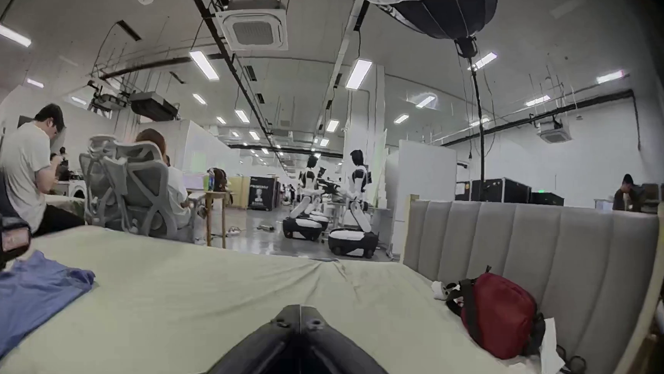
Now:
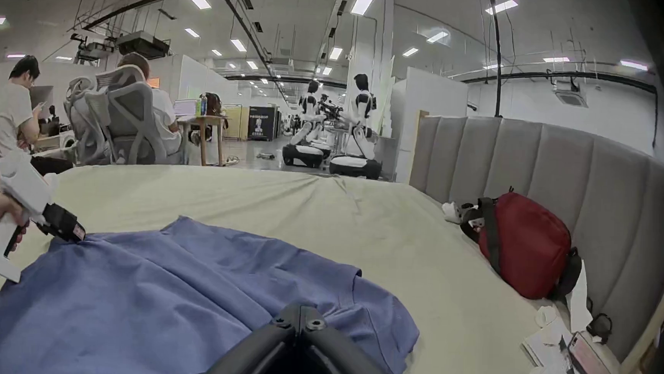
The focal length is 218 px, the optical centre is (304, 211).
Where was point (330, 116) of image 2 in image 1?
[328, 191]
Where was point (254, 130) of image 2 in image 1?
[255, 199]
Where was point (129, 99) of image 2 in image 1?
[146, 174]
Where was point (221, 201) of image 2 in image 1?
[239, 291]
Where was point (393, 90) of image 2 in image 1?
[387, 161]
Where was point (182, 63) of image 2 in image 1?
[188, 128]
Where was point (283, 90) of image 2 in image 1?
[282, 160]
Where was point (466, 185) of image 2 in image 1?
[452, 264]
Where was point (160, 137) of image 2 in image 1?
[172, 212]
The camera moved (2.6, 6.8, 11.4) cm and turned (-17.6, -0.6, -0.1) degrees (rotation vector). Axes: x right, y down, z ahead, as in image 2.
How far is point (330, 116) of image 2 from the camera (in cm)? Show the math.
Match in image 1: (328, 191)
Lens distortion: small
Without the rotation = (328, 191) rotated by (17.6, 0.6, 0.1) degrees = (332, 119)
Disparity in y = 119 − 116 = 3 px, too small to triangulate
Depth ≈ 314.2 cm
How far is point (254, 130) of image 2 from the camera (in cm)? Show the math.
Match in image 1: (255, 199)
Lens distortion: small
Without the rotation = (255, 199) rotated by (17.6, 0.6, 0.1) degrees = (254, 128)
Disparity in y = 128 − 130 = -2 px, too small to triangulate
Depth ≈ 702.5 cm
